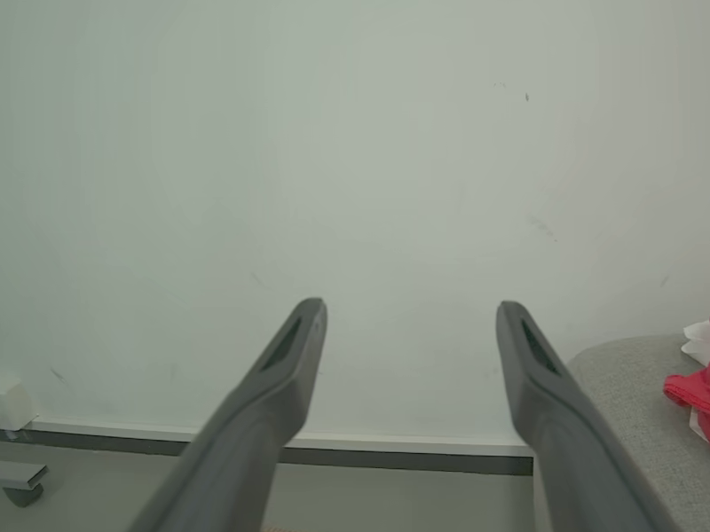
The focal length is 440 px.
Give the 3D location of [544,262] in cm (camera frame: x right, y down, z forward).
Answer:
(25.5, -0.6, 56.0)

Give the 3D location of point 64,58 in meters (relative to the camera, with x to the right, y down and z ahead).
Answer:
(-0.406, -0.292, 0.660)

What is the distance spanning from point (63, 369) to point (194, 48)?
2.176ft

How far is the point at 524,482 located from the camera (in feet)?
2.190

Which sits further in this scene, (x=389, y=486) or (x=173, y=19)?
(x=389, y=486)

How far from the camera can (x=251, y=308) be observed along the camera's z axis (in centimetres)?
71.9

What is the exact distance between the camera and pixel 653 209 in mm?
498

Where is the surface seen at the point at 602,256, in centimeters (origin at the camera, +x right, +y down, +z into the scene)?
(32.6, -1.3, 53.6)

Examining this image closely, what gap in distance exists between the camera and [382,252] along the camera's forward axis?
623 mm

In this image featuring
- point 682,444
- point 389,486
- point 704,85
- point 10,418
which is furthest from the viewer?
point 10,418

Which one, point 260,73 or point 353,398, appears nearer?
point 260,73

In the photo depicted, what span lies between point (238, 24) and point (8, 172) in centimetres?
47.4

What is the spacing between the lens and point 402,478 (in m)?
0.734

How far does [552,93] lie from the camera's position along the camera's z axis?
1.612ft

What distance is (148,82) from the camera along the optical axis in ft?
2.086

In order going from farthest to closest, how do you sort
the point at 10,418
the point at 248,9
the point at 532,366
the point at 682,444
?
the point at 10,418
the point at 248,9
the point at 682,444
the point at 532,366

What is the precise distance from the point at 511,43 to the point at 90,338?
84.1 cm

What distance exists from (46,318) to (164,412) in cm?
27.1

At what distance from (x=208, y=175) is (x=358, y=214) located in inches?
8.92

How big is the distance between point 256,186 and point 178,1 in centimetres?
24.5

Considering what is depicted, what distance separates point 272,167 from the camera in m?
0.626

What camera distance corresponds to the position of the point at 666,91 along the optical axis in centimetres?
45.2
